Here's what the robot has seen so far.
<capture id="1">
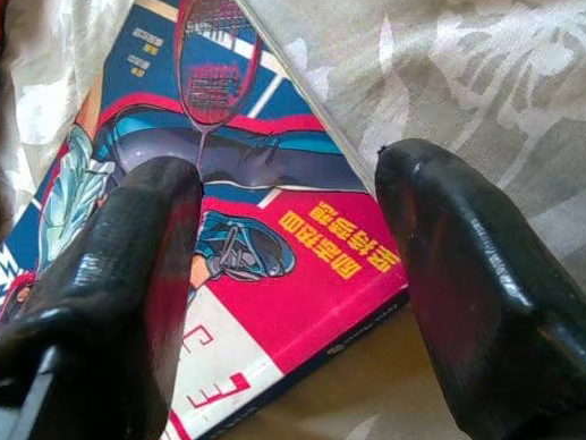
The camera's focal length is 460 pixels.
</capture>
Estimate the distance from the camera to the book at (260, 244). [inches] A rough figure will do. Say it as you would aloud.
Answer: five inches
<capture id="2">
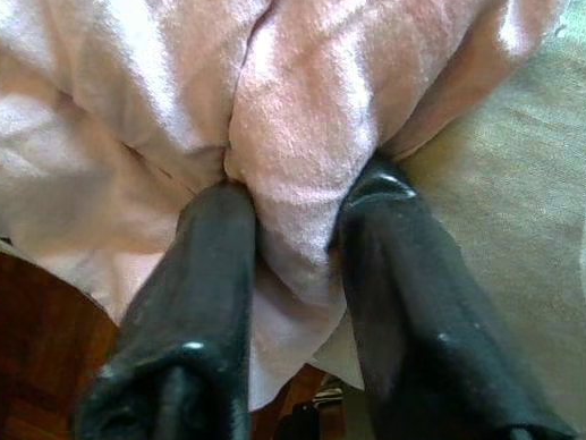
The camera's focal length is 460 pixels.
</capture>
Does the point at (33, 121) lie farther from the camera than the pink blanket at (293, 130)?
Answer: yes
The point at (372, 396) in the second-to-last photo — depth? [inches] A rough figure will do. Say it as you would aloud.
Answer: five inches
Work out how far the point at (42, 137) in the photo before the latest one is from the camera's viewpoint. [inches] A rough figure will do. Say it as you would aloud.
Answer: eleven inches
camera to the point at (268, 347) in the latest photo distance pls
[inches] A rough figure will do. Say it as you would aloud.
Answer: four inches
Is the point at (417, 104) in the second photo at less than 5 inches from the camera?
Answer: yes
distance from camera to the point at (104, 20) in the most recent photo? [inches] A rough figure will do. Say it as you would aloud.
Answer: three inches
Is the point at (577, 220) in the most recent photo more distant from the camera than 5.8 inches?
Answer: no
